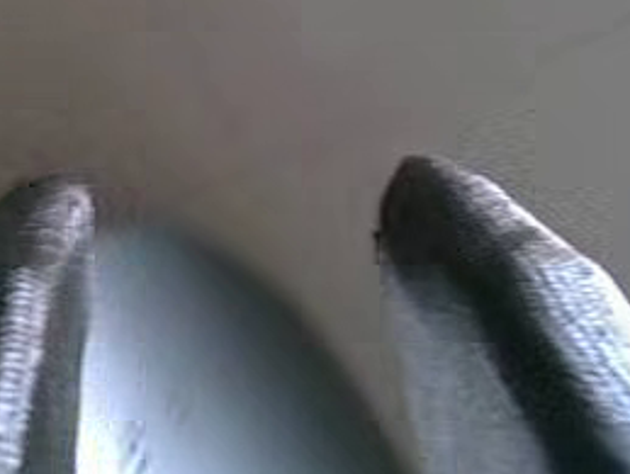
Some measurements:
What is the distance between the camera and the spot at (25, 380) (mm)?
Depth: 65 mm.

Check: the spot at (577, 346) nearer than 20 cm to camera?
Yes

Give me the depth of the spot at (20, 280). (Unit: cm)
The spot at (20, 280) sits about 7.1 cm away.

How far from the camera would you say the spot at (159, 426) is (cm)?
That's 37.5 cm.

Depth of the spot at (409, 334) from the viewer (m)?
Roughly 0.089 m from the viewpoint.

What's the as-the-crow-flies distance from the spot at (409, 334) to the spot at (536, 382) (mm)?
Roughly 20 mm in a straight line.

